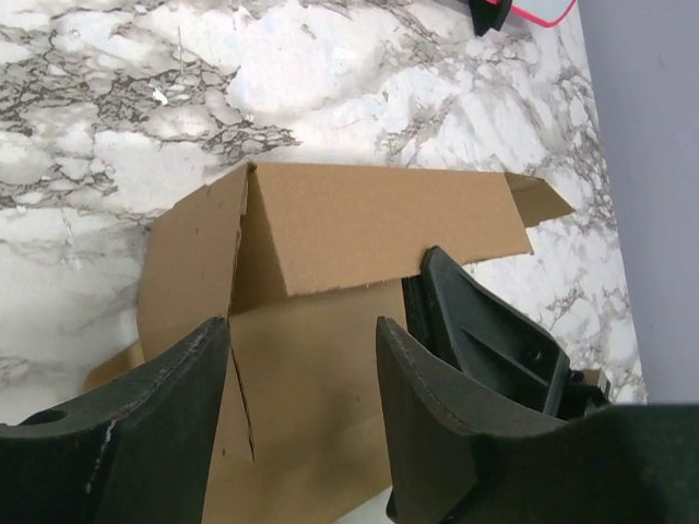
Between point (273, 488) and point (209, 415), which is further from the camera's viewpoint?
point (273, 488)

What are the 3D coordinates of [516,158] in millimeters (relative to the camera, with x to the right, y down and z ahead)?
(174, -108, 506)

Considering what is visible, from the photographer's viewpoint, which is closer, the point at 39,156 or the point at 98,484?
the point at 98,484

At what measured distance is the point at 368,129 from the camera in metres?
0.353

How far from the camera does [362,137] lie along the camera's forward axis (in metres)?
0.347

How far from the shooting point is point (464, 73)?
455 millimetres

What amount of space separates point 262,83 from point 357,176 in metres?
0.129

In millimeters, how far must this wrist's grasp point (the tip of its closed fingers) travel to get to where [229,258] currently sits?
39

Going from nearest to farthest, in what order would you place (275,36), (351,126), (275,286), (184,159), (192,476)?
(192,476), (275,286), (184,159), (275,36), (351,126)

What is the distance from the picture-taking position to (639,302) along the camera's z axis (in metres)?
0.702

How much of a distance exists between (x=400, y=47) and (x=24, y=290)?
328 millimetres

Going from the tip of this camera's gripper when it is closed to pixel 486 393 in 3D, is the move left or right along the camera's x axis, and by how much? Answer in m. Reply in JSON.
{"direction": "right", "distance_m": 0.041}

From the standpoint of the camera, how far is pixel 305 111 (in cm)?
31.3

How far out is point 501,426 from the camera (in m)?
0.066

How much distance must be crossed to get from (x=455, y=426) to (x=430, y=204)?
175 mm

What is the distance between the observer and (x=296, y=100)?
30.9cm

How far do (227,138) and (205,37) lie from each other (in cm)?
5.9

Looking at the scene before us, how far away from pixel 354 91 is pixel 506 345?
0.709 ft

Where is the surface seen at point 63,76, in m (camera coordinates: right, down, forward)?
(-0.134, -0.087, 0.213)

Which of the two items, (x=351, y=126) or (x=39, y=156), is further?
(x=351, y=126)

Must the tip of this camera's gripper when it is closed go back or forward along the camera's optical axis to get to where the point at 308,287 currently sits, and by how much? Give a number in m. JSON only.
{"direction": "forward", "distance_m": 0.020}

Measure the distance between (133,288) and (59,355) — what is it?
4.4 cm

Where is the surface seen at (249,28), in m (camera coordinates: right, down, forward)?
(-0.062, -0.144, 0.290)

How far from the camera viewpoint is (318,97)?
1.057 feet

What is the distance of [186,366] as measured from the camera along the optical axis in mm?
99

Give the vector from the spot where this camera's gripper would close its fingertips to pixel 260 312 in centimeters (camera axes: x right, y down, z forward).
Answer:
(-3.6, 0.9, 12.3)

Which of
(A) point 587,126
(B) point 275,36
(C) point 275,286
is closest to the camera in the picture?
(C) point 275,286
